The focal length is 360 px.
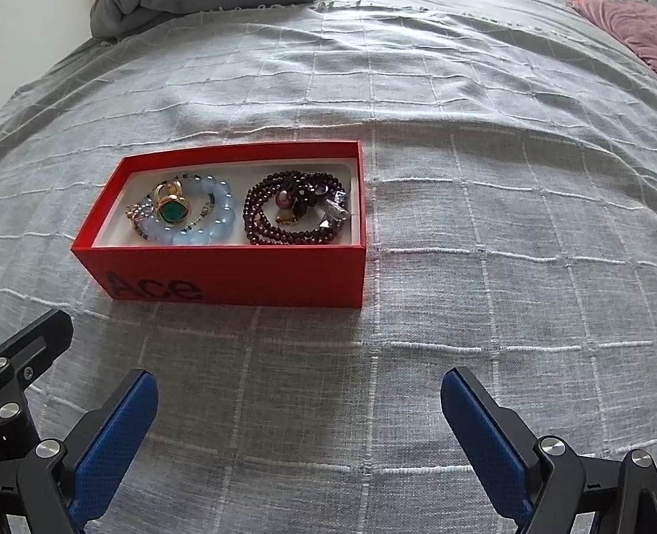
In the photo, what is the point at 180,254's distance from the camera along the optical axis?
0.182 m

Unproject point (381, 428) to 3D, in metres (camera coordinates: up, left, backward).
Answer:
(-0.083, -0.029, -0.173)

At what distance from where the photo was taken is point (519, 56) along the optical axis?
473mm

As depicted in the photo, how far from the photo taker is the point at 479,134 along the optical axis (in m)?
0.301

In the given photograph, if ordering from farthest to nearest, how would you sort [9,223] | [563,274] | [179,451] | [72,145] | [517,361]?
[72,145]
[9,223]
[563,274]
[517,361]
[179,451]

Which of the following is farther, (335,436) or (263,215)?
(263,215)

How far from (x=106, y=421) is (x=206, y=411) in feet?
0.398

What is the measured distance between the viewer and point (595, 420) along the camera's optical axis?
0.520 feet

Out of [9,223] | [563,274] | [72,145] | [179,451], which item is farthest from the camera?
[72,145]

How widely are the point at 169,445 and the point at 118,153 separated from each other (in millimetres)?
323

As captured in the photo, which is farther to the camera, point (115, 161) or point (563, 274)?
point (115, 161)

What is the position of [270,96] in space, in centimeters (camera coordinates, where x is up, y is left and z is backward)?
(19.7, 6.4, -38.2)

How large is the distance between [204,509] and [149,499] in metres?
0.032

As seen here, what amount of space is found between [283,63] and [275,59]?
25 millimetres

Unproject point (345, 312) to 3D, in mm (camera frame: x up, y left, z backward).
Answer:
(-27, -10, -214)

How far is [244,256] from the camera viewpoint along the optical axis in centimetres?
18.1

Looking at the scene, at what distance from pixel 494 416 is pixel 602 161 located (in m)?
0.347

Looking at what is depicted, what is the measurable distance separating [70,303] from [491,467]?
0.931 feet

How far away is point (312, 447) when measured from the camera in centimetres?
17.0

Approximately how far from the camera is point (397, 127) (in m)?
0.308

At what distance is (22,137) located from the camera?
16.38 inches

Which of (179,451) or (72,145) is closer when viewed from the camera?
(179,451)

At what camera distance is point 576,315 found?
20.1cm
